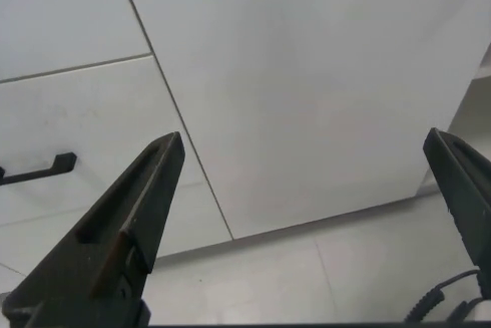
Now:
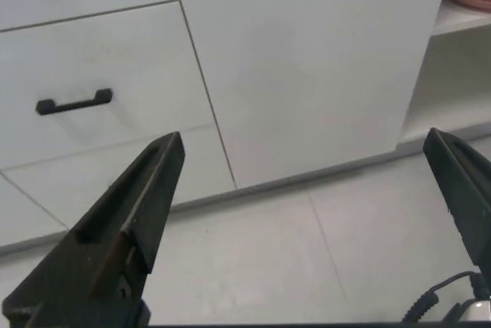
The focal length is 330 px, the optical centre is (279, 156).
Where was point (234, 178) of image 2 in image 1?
[230, 229]
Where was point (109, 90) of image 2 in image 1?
[72, 154]
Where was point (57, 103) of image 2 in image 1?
[6, 173]
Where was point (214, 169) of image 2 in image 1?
[207, 223]
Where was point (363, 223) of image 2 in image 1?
[376, 276]
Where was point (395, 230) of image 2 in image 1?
[412, 286]
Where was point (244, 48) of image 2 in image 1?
[241, 104]
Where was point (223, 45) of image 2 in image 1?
[214, 102]
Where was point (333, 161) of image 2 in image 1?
[344, 209]
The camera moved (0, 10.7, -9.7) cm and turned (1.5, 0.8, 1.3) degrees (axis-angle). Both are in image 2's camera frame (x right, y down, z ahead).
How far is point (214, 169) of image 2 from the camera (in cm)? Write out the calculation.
In image 1: (207, 223)
Lens distortion: small
Without the rotation = (207, 223) rotated by (-1.5, -0.8, -1.3) degrees = (203, 234)
Parallax in y = 234 - 169 = 65 px
Pixels from centre = 234 - 156 = 78 px
Depth = (focal length * move down - pixels from centre * move ahead) / parallax = (330 * 10.7 - 78 * (-9.7)) / 65 = (3531 - (-756.6)) / 65 = 4287.6 / 65 = 66.0 cm
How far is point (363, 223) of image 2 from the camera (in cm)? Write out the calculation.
In image 1: (376, 276)
Lens distortion: small
Without the rotation = (376, 276) rotated by (-1.5, -0.8, -1.3) degrees = (375, 283)
Parallax in y = 283 - 223 = 60 px
Pixels from centre = 283 - 156 = 127 px
Depth = (focal length * move down - pixels from centre * move ahead) / parallax = (330 * 10.7 - 127 * (-9.7)) / 60 = (3531 - (-1231.9)) / 60 = 4762.9 / 60 = 79.4 cm
